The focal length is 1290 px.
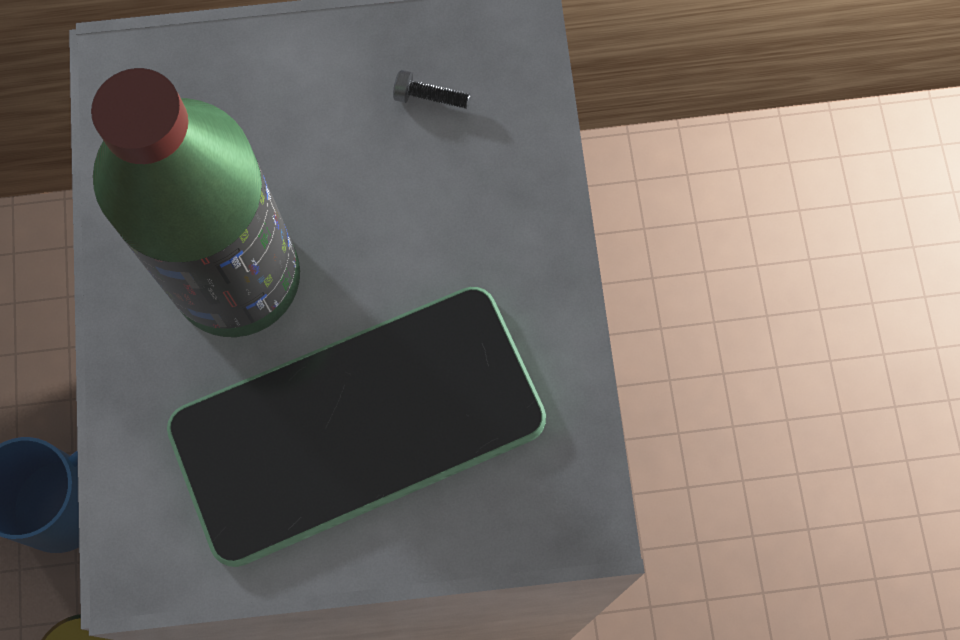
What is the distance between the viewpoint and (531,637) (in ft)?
3.293

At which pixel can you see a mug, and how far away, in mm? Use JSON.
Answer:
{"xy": [39, 495], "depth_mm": 1168}

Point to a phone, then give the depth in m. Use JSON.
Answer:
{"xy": [354, 425], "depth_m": 0.576}

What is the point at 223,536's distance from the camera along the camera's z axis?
1.846ft

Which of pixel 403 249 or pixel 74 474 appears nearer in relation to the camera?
pixel 403 249

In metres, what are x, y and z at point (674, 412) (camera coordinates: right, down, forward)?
(0.179, 0.085, 1.188)

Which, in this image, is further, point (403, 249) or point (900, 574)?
point (900, 574)

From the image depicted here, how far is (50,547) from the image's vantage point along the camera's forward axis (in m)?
1.122

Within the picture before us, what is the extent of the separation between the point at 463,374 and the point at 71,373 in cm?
72.6

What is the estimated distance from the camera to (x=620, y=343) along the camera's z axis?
3.962 feet

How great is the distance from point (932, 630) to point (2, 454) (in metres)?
0.816

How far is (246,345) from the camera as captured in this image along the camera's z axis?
0.596 m

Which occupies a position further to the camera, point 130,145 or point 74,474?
point 74,474

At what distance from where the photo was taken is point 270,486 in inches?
22.39

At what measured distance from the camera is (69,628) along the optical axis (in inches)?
43.46

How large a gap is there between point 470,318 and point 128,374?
0.159 m

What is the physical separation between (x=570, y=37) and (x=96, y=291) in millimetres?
876

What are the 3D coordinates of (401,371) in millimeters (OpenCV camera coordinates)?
(-35, 23, 583)

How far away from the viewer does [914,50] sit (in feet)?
4.967
